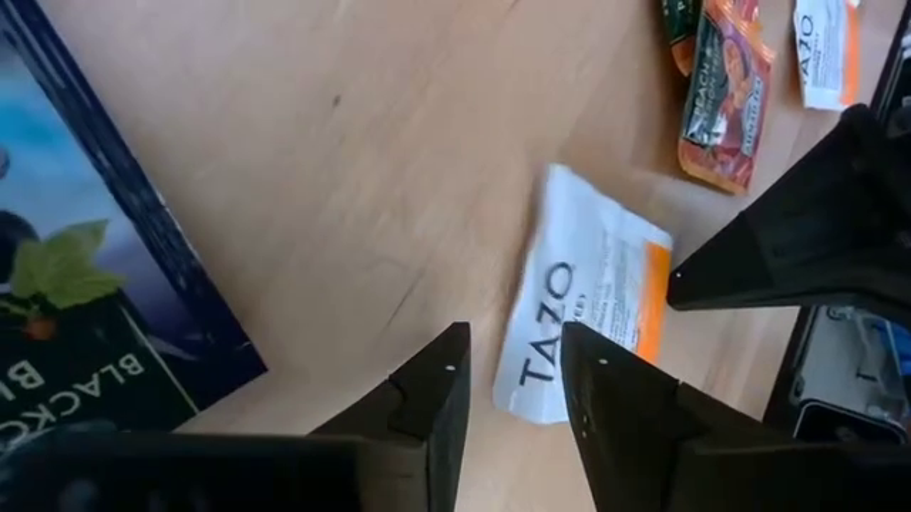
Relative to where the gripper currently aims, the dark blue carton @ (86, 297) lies 2.5 inches to the left and 1.1 inches up.
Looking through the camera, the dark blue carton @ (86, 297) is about 2.6 inches away.
